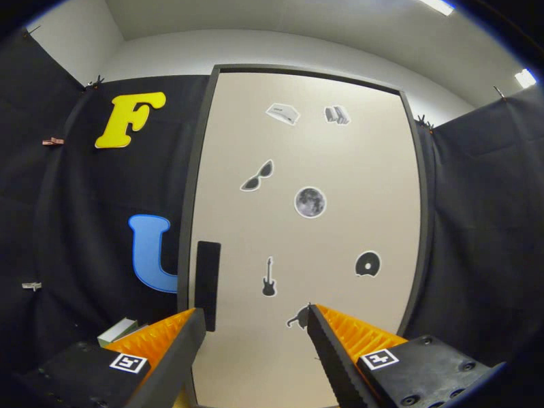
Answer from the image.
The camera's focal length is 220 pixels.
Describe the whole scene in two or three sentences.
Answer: A pale, dark-framed panel stands in front of the gripper, decorated with greyscale stickers that include sunglasses, a moon and a guitar. Black cloth hangs on both sides, with a yellow letter F and a blue letter that looks like a U or J on the left. The gripper's two orange-lined fingers reach in from the bottom of the view.
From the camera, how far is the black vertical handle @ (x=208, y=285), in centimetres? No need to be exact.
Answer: 29 cm
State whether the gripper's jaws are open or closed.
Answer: The gripper is open, with a clear gap between its two jaws.
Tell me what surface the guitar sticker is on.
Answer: It is on a pale, flat panel with a dark frame.
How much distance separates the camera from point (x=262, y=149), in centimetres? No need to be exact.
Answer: 32 cm
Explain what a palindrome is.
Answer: A palindrome is a word or phrase that reads the same forwards and backwards, such as "level".
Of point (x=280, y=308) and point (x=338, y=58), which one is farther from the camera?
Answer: point (x=338, y=58)
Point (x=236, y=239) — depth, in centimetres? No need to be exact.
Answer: 30 cm
